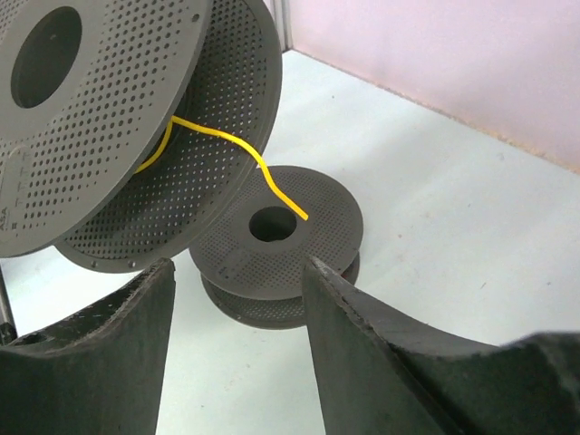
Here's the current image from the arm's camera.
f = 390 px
Q1. Suppose the image is cut down the middle and the two halves trade places. Would the dark grey perforated spool at column 169, row 201 then sit in the right-hand half?
A1. Yes.

Q2. Which direction, left or right in the image, do you nudge the dark grey perforated spool at column 169, row 201 to move it nearer the big spool at column 79, row 72?
A2. Left.

Q3. In a top-to-bottom list of what's in the photo, would the big spool at column 79, row 72 be placed after the dark grey perforated spool at column 169, row 201?
A3. No.

